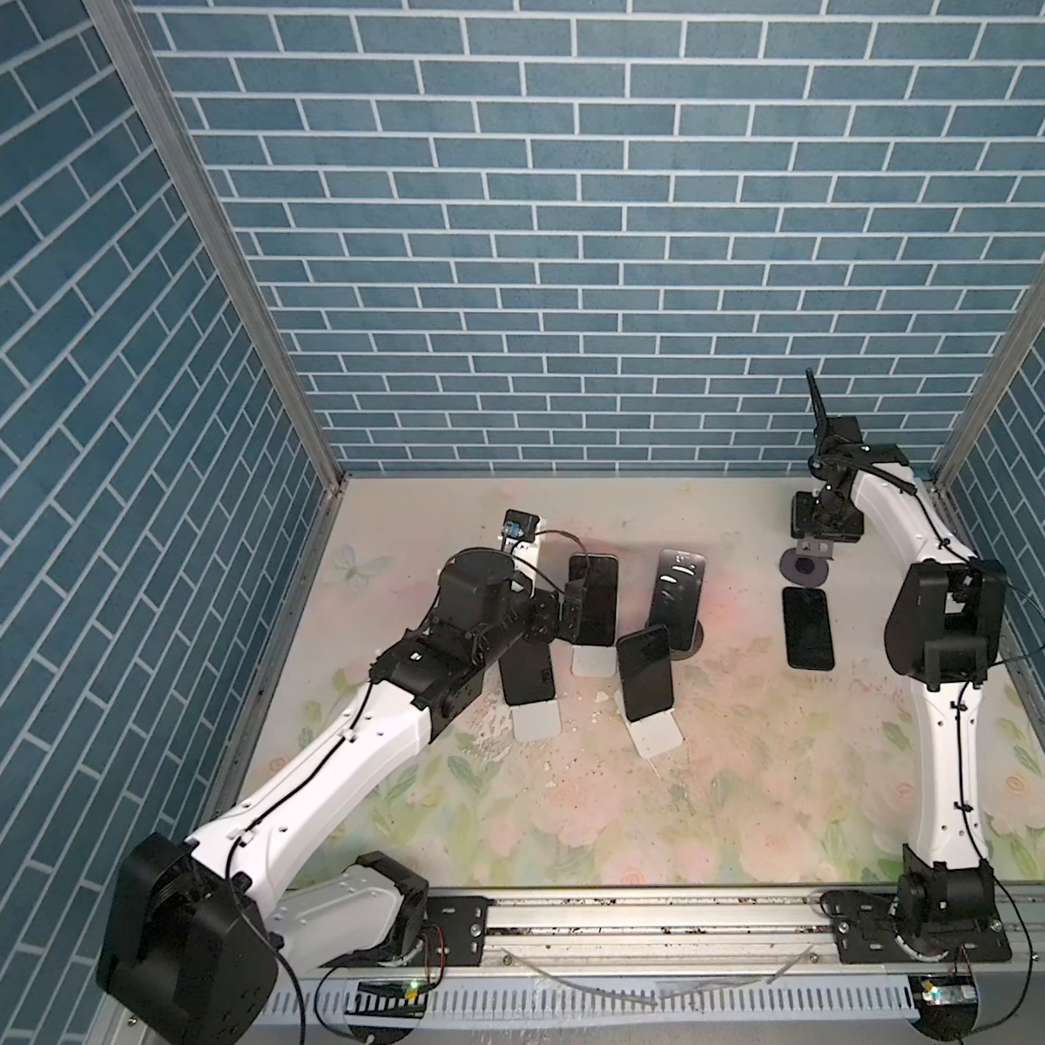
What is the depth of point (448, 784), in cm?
87.0
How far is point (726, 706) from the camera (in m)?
0.942
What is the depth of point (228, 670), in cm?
94.7
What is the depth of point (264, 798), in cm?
45.1
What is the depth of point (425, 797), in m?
0.857
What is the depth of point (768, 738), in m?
0.913
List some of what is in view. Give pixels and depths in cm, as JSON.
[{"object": "phone on front white stand", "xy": [648, 698], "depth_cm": 88.6}, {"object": "white stand", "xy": [596, 661], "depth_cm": 97.8}, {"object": "aluminium base rail", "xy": [725, 955], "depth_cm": 74.5}, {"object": "phone on dark round stand", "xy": [678, 593], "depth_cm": 95.2}, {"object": "white slotted cable duct", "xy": [887, 990], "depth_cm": 72.1}]
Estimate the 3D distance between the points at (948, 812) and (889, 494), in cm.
34.5
